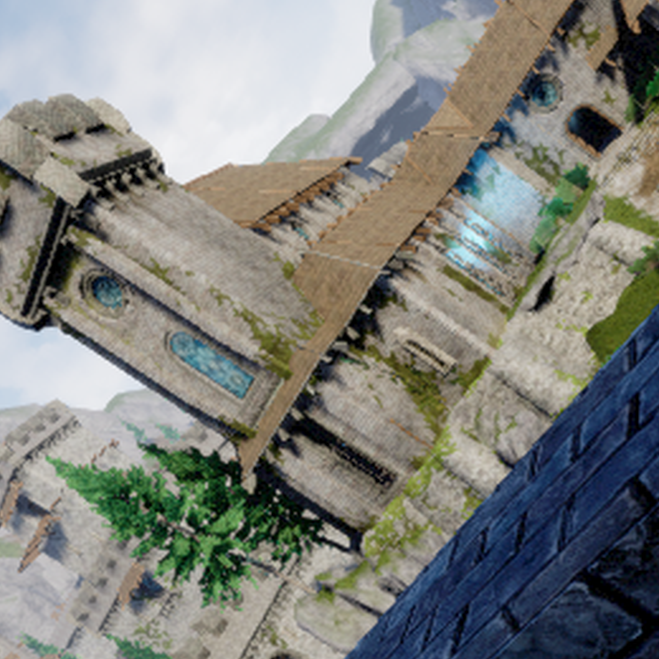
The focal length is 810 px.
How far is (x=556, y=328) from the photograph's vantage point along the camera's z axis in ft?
117

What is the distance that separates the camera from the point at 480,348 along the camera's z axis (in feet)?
108

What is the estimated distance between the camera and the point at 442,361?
110ft

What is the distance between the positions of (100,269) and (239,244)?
5.94m

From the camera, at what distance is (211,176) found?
47.8m

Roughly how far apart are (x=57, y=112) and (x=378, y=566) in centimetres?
2213

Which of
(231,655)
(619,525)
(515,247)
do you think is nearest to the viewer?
(619,525)

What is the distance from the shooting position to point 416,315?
3343 centimetres

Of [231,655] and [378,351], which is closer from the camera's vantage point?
[378,351]

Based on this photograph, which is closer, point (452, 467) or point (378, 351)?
point (452, 467)

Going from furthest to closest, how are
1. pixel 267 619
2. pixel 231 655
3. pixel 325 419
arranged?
pixel 267 619, pixel 231 655, pixel 325 419

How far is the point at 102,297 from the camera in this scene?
34578mm

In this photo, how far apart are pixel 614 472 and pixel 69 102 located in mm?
37287

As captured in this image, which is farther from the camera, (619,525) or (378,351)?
(378,351)

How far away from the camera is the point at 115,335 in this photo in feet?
114

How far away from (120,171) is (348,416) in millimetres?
13481

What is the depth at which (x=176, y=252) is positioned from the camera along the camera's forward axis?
33.3 metres

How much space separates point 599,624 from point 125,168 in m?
35.6

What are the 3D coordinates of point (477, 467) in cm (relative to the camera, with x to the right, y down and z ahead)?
(577, 542, 3046)

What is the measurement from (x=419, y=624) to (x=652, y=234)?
37.4 m

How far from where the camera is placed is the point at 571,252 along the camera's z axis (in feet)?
121

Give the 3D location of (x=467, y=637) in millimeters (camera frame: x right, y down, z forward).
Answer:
(361, 802, 1977)

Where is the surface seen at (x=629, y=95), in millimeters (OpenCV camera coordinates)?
(15992, -11890, 44719)
